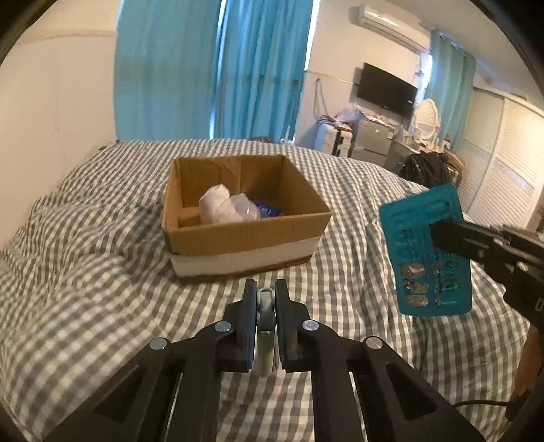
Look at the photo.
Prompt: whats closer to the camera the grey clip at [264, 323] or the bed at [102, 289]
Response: The grey clip

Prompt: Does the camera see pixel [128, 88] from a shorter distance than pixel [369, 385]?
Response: No

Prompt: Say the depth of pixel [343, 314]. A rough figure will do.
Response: About 0.27 meters

